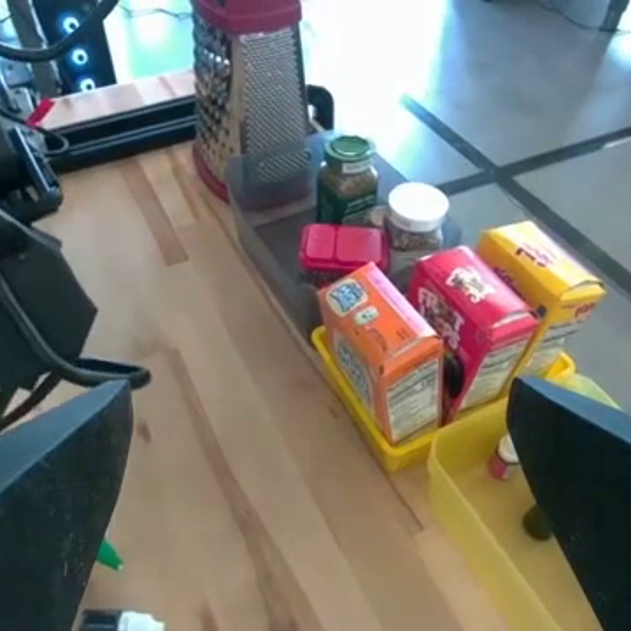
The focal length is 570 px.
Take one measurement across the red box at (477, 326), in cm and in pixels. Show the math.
Physical size ≈ 10.2 cm
Edges: (455, 249), (498, 395)
Size in the image = √((498 − 455)² + (395 − 249)²) = 152 px
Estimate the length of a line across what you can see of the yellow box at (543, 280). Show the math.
Physical size ≈ 8.3 cm
Edges: (525, 222), (564, 344)
Size in the image = √((564 − 525)² + (344 − 222)²) = 128 px
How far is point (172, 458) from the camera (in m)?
0.413
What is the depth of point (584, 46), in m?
2.754
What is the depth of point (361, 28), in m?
2.973
